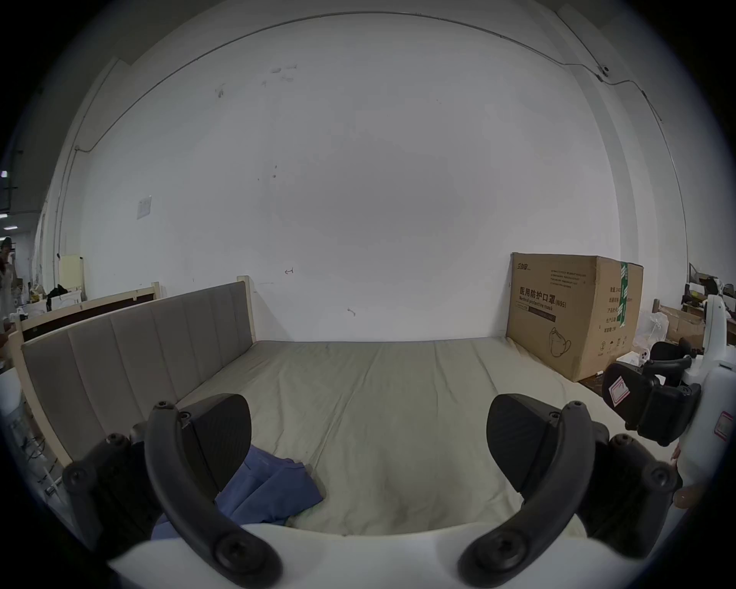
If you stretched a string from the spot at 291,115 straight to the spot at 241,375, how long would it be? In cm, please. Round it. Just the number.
140
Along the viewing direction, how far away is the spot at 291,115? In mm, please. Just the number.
948
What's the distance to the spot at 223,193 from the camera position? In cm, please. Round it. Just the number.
103
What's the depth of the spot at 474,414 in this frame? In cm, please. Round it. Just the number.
53
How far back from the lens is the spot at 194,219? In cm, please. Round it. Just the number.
105
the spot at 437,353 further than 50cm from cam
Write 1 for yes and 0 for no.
1
